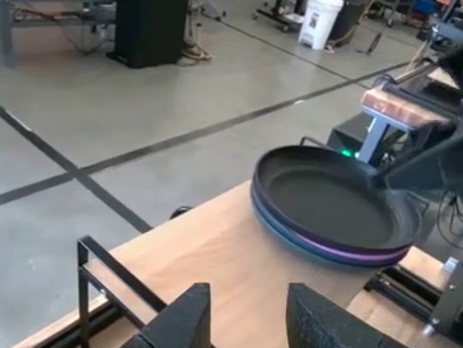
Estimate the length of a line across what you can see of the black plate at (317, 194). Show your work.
Physical size ≈ 19.6 cm
Opposite edges: (254, 171), (418, 230)
Size in pixels = √((418 − 254)² + (230 − 171)²) = 174 px
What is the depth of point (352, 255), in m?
0.426
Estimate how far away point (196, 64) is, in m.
4.100
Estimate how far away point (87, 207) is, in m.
2.037
